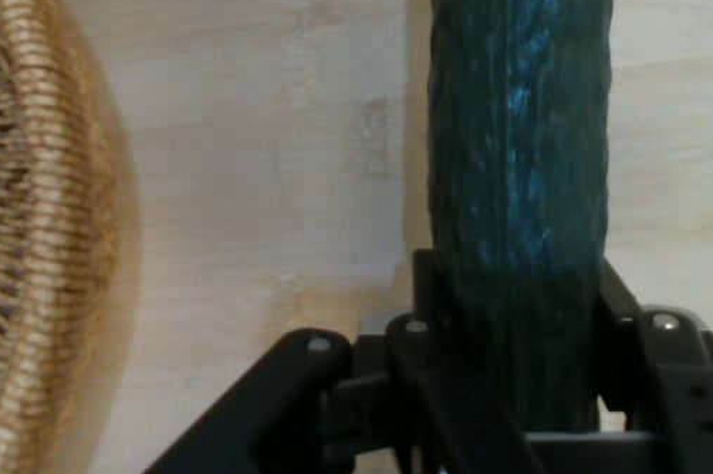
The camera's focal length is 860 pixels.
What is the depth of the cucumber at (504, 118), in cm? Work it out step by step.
Physical size ≈ 3.1 cm
Endpoints: (429, 116), (605, 121)
Size in the image = √((605 - 429)² + (121 - 116)²) = 176 px
Distance from the camera = focal length × physical size / size in the image = 860 × 3.1 / 176 = 15.1 cm
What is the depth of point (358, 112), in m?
0.25
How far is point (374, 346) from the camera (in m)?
0.15
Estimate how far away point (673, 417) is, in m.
0.10
